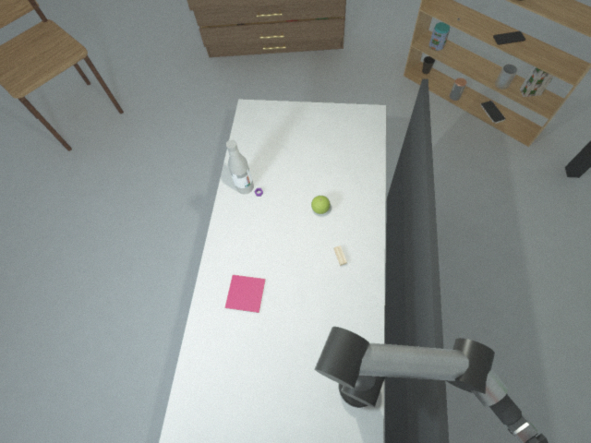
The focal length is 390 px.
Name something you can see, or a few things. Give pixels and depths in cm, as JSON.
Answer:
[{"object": "tile", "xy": [245, 293], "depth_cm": 114.5}, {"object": "bottle", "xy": [239, 169], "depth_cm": 118.0}]

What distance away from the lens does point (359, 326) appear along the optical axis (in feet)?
3.575

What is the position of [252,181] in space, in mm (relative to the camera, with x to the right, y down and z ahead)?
(-142, -133, 1291)

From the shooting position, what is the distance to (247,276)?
1.169 m

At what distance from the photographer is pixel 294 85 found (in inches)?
97.41

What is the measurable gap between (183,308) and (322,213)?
3.240ft

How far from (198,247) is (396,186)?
40.42 inches

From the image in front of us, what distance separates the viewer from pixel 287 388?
40.50 inches

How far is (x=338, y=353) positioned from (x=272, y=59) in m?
2.325

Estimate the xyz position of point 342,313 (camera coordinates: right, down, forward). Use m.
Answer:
(0.132, 0.261, 1.109)

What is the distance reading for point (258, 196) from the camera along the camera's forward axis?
1.297 meters

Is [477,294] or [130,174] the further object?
[130,174]

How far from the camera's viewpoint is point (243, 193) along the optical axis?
4.266ft

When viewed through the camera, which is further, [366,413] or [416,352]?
[366,413]

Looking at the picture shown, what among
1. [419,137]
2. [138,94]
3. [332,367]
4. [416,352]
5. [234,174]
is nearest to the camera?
[332,367]

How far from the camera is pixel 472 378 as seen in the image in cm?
73.7

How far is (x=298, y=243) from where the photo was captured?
121.5cm

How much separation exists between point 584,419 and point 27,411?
7.619ft
